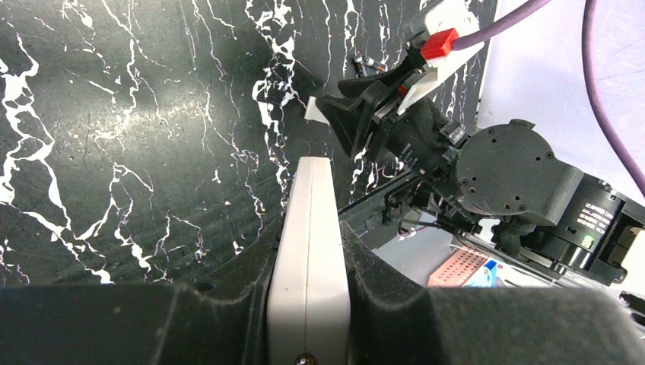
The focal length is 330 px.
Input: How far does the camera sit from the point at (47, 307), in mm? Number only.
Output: 32
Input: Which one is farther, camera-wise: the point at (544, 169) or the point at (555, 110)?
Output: point at (555, 110)
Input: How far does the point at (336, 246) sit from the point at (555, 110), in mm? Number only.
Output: 757
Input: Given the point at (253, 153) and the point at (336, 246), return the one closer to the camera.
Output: point at (336, 246)
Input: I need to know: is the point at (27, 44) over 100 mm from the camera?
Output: yes
